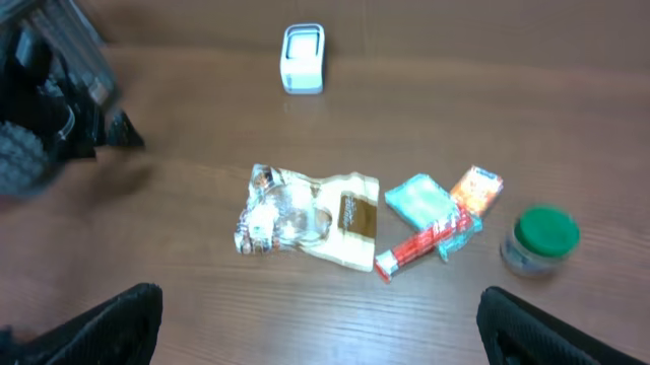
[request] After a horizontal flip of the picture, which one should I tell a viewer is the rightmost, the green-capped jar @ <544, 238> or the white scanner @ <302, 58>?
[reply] the white scanner
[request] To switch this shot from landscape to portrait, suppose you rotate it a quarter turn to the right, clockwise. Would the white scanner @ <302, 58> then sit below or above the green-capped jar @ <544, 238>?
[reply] above
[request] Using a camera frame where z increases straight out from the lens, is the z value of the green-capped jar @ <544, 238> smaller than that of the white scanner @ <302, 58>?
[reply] yes
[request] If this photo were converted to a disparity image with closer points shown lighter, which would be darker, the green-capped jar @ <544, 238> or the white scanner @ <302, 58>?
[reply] the white scanner
